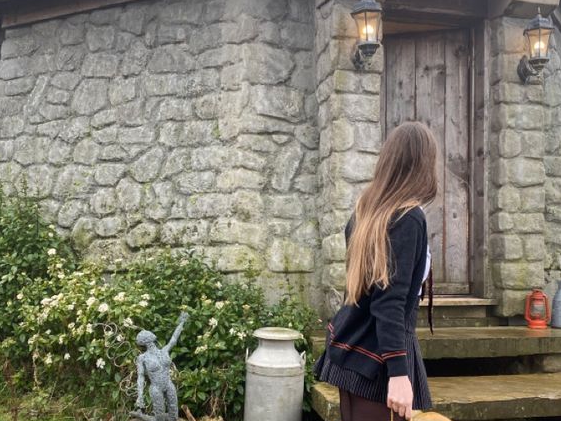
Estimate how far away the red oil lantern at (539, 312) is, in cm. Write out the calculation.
Edge pixels: (537, 288), (537, 330)
Physical size: about 35.5 cm
Apparent size = 330 - 288 = 42 px
Focal length: about 700 px
Distance from the camera = focal length * physical size / apparent size = 700 * 35.5 / 42 = 591.7 cm
